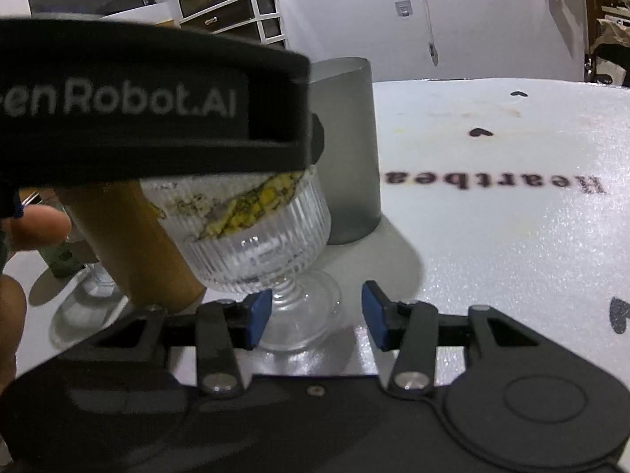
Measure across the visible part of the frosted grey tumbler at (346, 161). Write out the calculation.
Real span ~ 12.5 cm
Edge pixels: (337, 58), (354, 240)
Span in pixels = sqrt((354 - 337)**2 + (240 - 58)**2) = 183 px
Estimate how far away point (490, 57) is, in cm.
93.3
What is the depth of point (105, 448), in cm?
3.5
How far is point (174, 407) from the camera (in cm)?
4.7
